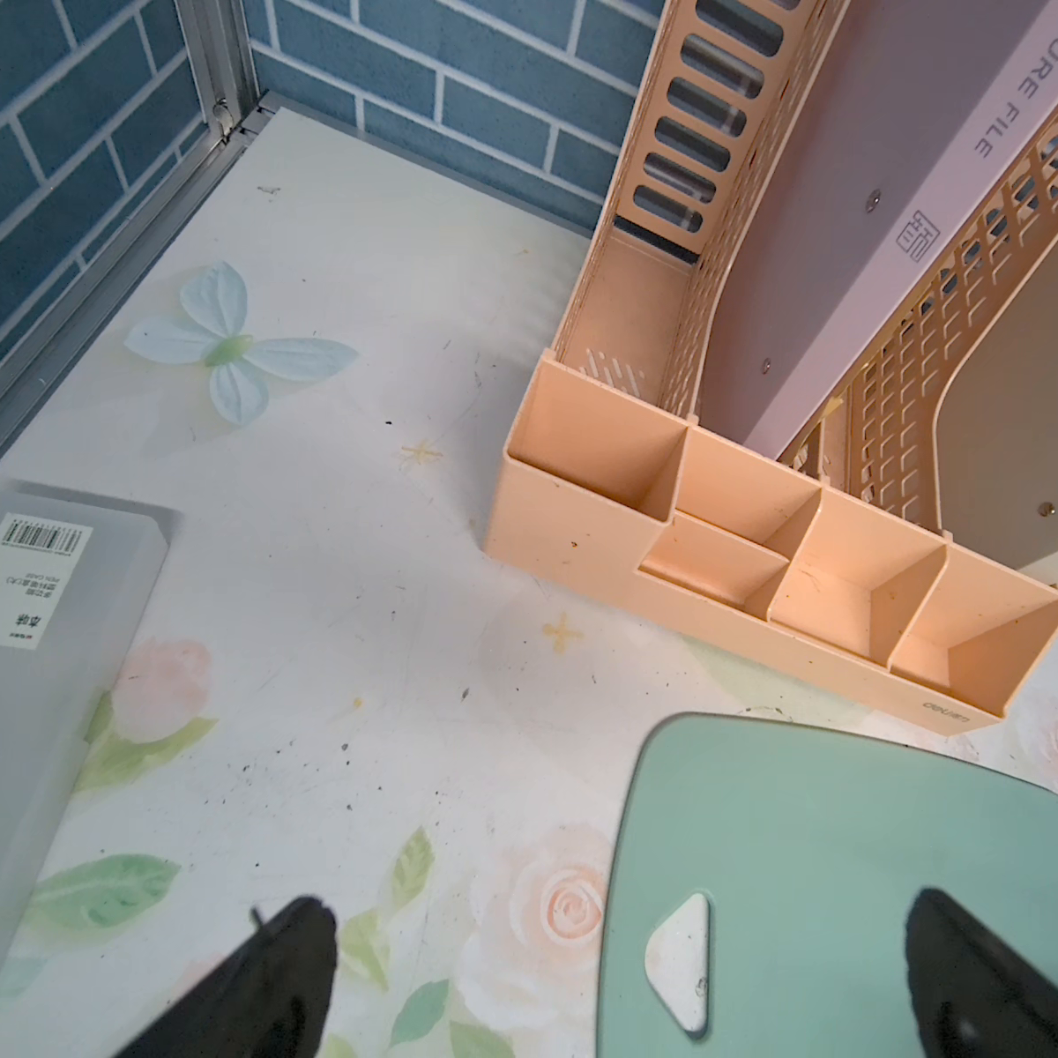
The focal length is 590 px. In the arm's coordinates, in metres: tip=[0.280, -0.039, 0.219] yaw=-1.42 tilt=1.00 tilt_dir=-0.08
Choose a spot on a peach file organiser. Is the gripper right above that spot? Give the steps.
Peach file organiser: at (751, 531)
Where the gripper would land: (464, 905)
Error right in the image ≈ 0.139 m
Error up in the image ≈ 0.183 m
Image right, in the arm's axes = (cos(yaw), sin(yaw)) = (cos(-1.42), sin(-1.42)) = (0.150, -0.989)
Image up, in the arm's axes = (-sin(yaw), cos(yaw)) = (0.989, 0.150)
Move = error right × image right + error up × image up = 0.139 × (0.150, -0.989) + 0.183 × (0.989, 0.150) = (0.202, -0.110) m
Goal = tip + move = (0.280, -0.039) + (0.202, -0.110) = (0.482, -0.149) m
Distance to move = √(0.202² + (-0.110)²) = 0.230 m
Lined up (within 0.02 m)? 0.230 ≥ 0.02, so no
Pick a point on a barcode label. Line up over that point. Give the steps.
Barcode label: at (57, 538)
Where the gripper would land: (464, 905)
Error right in the image ≈ -0.196 m
Error up in the image ≈ 0.136 m
Image right, in the arm's axes = (cos(yaw), sin(yaw)) = (cos(-1.42), sin(-1.42)) = (0.150, -0.989)
Image up, in the arm's axes = (-sin(yaw), cos(yaw)) = (0.989, 0.150)
Move = error right × image right + error up × image up = -0.196 × (0.150, -0.989) + 0.136 × (0.989, 0.150) = (0.105, 0.214) m
Goal = tip + move = (0.280, -0.039) + (0.105, 0.214) = (0.385, 0.175) m
Distance to move = √(0.105² + 0.214²) = 0.238 m
Lined up to begin with (within 0.02 m)? 0.238 ≥ 0.02, so no
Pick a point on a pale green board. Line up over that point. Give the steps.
Pale green board: at (809, 824)
Where the gripper would land: (464, 905)
Error right in the image ≈ 0.188 m
Error up in the image ≈ 0.037 m
Image right, in the arm's axes = (cos(yaw), sin(yaw)) = (cos(-1.42), sin(-1.42)) = (0.150, -0.989)
Image up, in the arm's axes = (-sin(yaw), cos(yaw)) = (0.989, 0.150)
Move = error right × image right + error up × image up = 0.188 × (0.150, -0.989) + 0.037 × (0.989, 0.150) = (0.065, -0.180) m
Goal = tip + move = (0.280, -0.039) + (0.065, -0.180) = (0.345, -0.219) m
Distance to move = √(0.065² + (-0.180)²) = 0.191 m
Lined up to begin with (within 0.02 m)? 0.191 ≥ 0.02, so no
